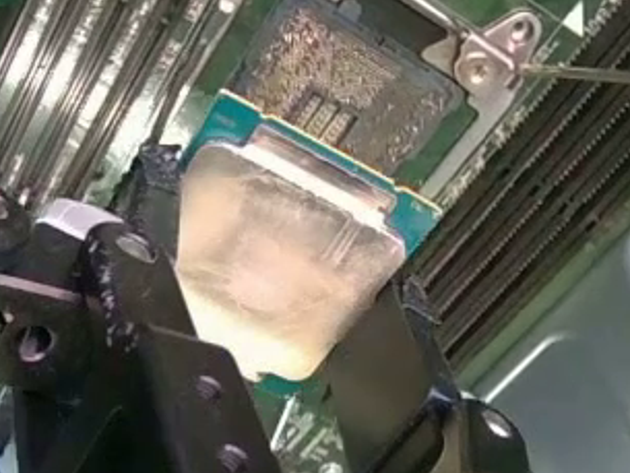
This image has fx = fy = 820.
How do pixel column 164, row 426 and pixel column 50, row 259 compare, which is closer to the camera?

pixel column 164, row 426

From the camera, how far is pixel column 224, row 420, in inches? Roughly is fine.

3 inches

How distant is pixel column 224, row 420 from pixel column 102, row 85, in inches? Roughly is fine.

5 inches

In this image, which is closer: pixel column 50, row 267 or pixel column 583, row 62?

pixel column 50, row 267

